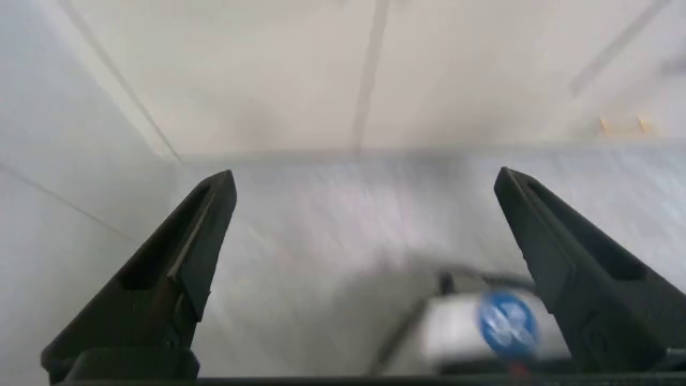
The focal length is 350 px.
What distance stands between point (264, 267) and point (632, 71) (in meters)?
0.830

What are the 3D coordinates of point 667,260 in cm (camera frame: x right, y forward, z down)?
(85.8, 90.4, 16.6)

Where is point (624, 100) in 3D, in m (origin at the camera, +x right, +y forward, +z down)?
(0.587, 0.712, -0.201)

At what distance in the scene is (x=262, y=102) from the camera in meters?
0.597

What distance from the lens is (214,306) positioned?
75.3 cm

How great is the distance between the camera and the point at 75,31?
0.437m

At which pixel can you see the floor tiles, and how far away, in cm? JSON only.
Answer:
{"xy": [364, 176], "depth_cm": 90.7}

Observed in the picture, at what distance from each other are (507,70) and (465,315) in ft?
1.372

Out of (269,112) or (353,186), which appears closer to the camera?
(269,112)

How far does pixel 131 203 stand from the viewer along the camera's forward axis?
0.582 m

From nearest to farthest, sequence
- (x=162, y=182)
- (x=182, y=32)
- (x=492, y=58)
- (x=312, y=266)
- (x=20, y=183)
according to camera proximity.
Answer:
(x=20, y=183) < (x=182, y=32) < (x=492, y=58) < (x=162, y=182) < (x=312, y=266)

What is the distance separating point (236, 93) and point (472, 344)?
0.554 metres

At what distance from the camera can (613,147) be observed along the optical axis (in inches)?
35.61

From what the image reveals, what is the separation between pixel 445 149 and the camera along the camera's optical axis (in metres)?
0.812

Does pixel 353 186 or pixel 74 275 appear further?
pixel 353 186

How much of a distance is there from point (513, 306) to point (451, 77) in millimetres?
393

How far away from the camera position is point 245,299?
2.510ft

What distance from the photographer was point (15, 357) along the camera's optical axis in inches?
15.07
